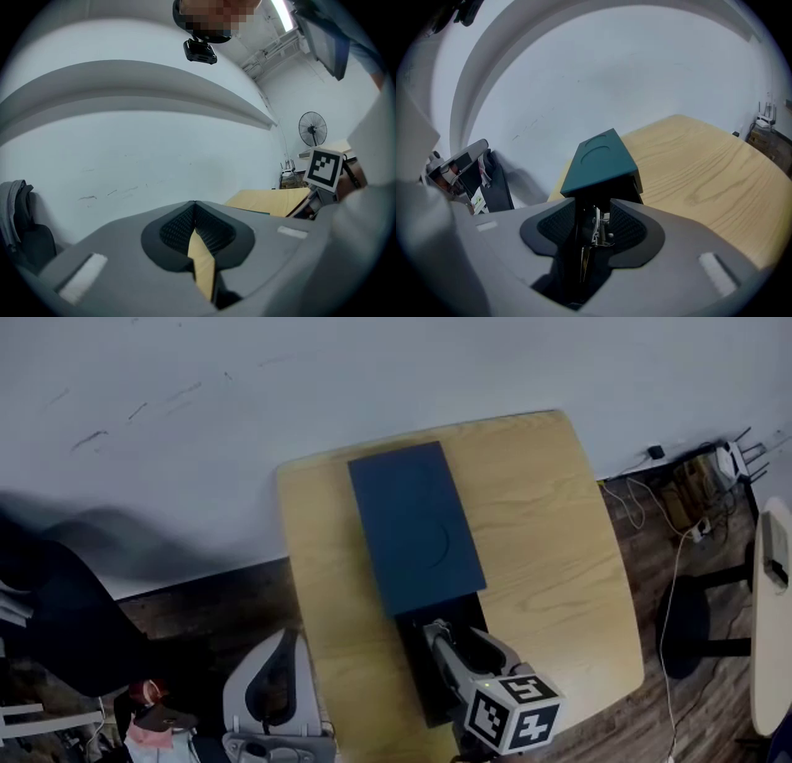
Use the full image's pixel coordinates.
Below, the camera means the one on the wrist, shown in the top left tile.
Is the distance from the camera to the spot at pixel x=242, y=178 greater than the distance to the spot at pixel x=193, y=127? (Y/N)

Y

how far the spot at pixel x=230, y=142 from the spot at pixel x=206, y=196
No need to be exact. Spell it out.

forty-four centimetres

For this image, determine the depth of the spot at pixel x=204, y=181. No need to be exact. Spell it out.

forty-seven centimetres

What's the z-distance of the spot at pixel x=233, y=172 from the camera? No need to be exact. Spell it out.

sixty-one centimetres

Taking depth into account, what's the distance between the spot at pixel x=204, y=181 and the spot at pixel x=233, y=172? No need to be exact. Spell it out.

twenty-six centimetres

the camera and the spot at pixel x=230, y=142 less than 30 centimetres apart? (Y/N)

N

Can you tell me which is farther away, the spot at pixel x=206, y=196 or the spot at pixel x=139, y=158?

the spot at pixel x=206, y=196

